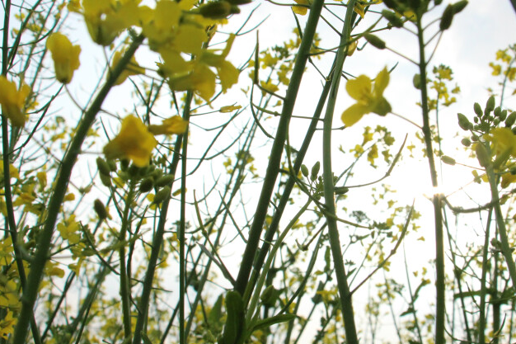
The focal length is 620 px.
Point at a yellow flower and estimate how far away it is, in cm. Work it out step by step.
Location: (108, 15)
Edge pixels: (83, 15), (138, 14)
Span in the image = sqrt((138 - 83)^2 + (15 - 14)^2) = 55 px
Actual span: about 1.5 cm
Distance = focal length * actual span / span in the image = 620 * 1.5 / 55 = 16.9 cm
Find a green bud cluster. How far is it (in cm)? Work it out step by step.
Location: (417, 3)
Edge pixels: (382, 1), (466, 5)
Span in the image = sqrt((466 - 382)^2 + (5 - 1)^2) = 84 px
Actual span: about 2.8 cm
Distance = focal length * actual span / span in the image = 620 * 2.8 / 84 = 20.7 cm
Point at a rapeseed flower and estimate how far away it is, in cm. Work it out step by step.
Location: (367, 97)
Edge pixels: (344, 124), (388, 71)
Span in the image = sqrt((388 - 344)^2 + (124 - 71)^2) = 69 px
Actual span: about 2.3 cm
Distance = focal length * actual span / span in the image = 620 * 2.3 / 69 = 20.7 cm
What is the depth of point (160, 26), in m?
0.17
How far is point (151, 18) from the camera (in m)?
0.17
